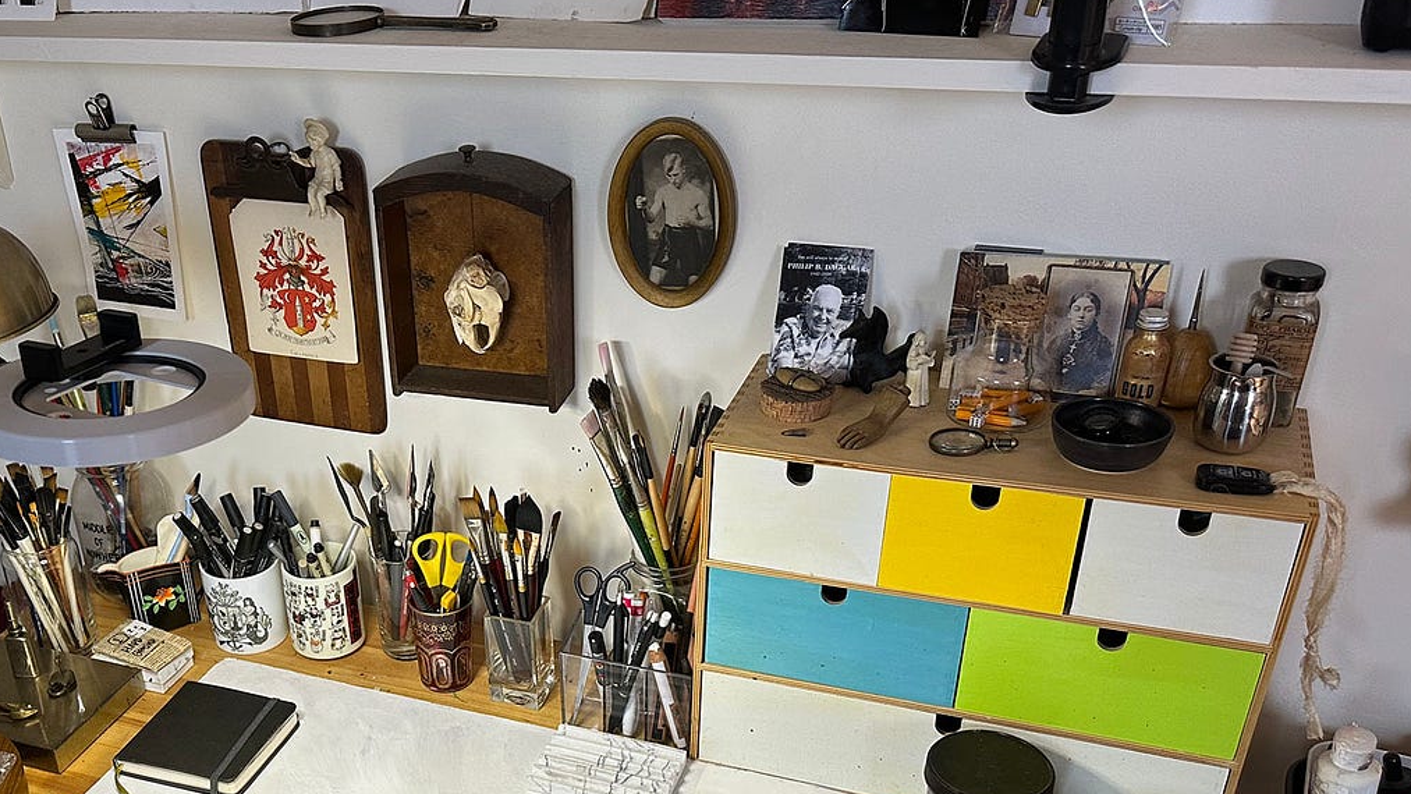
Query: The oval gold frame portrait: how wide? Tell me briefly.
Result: 0.09 meters wide.
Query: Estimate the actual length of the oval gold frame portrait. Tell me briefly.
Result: I'd guess 0.14 meters.
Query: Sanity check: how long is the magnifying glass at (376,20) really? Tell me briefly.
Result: Roughly 0.14 meters at its longest.
